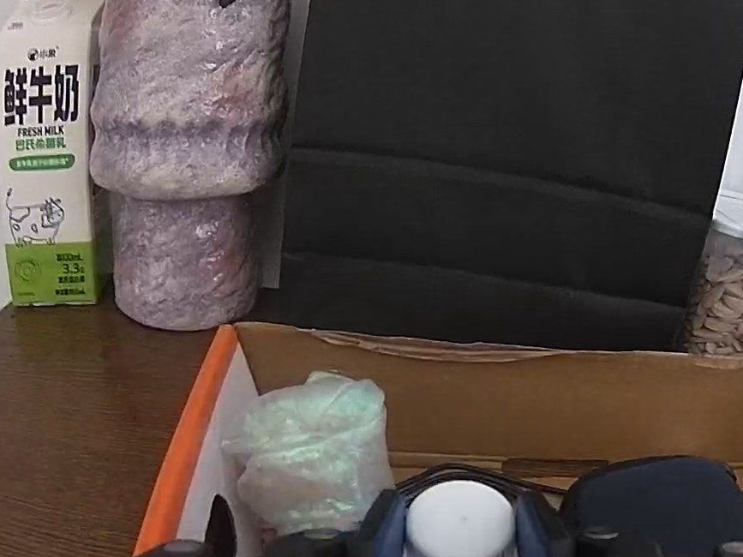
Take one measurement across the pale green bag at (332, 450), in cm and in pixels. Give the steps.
Actual size ≈ 5.4 cm
Opposite edges: (234, 460), (386, 445)
Size in the image = √((386 - 234)² + (460 - 445)²) = 153 px
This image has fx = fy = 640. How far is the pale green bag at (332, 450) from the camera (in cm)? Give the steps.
Distance from the camera = focal length × actual size / size in the image = 640 × 5.4 / 153 = 22.6 cm
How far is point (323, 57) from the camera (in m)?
0.33
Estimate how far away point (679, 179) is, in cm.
35.9
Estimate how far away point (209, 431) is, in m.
0.21
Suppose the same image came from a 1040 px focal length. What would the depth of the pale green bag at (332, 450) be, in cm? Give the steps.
Distance from the camera = focal length × actual size / size in the image = 1040 × 5.4 / 153 = 36.7 cm
